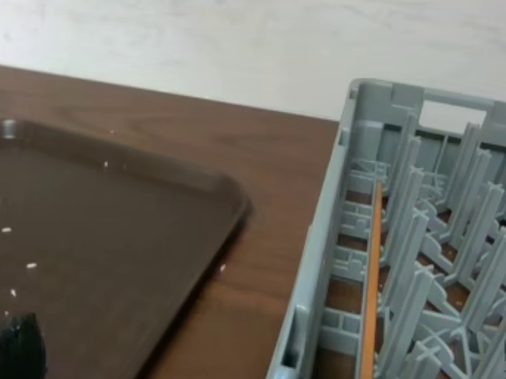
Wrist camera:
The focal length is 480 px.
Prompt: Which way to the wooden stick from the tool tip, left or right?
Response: right

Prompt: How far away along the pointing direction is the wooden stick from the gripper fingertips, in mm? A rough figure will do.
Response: 164

